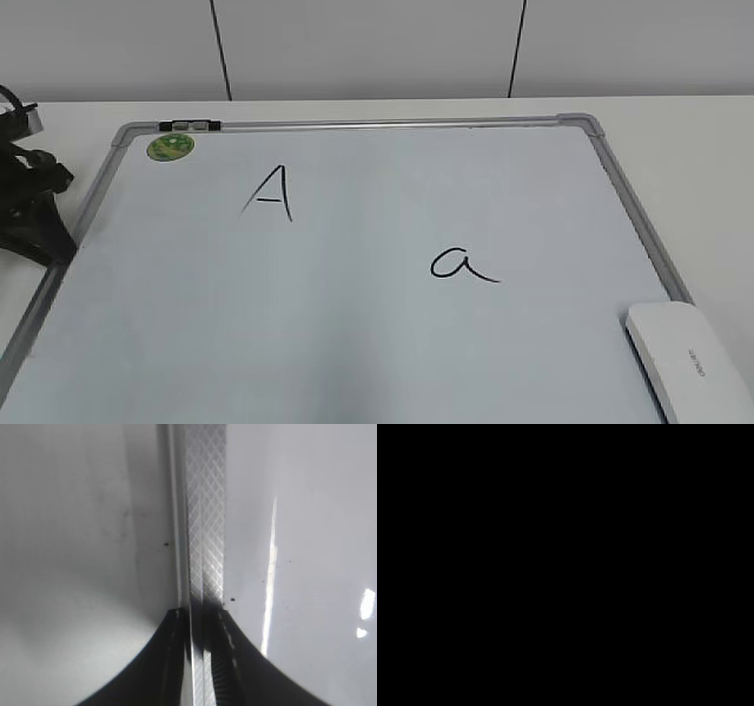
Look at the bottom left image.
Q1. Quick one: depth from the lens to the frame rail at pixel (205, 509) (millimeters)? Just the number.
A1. 102

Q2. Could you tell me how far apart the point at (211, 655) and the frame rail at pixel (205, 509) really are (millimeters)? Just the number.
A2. 63

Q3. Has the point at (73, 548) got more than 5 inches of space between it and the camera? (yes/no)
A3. no

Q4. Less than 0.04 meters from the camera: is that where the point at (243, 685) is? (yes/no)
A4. no

